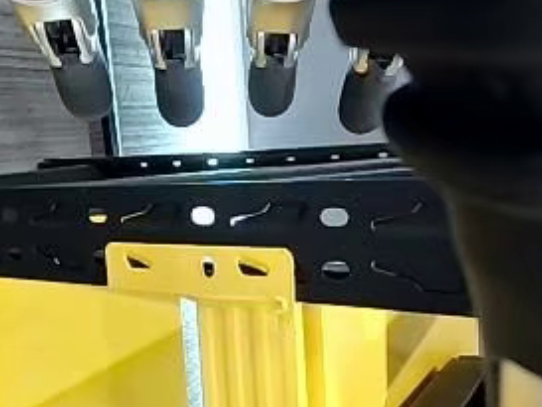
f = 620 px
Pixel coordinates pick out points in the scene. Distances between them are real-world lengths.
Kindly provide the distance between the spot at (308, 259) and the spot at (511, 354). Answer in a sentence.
That's roughly 0.114 meters.

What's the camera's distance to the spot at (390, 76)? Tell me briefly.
Maybe 0.151 meters.

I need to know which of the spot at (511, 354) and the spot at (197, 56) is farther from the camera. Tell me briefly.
The spot at (197, 56).

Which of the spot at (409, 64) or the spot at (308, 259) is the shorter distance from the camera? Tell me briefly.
Should be the spot at (409, 64).

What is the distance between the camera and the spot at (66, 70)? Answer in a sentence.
The spot at (66, 70) sits about 0.152 meters away.

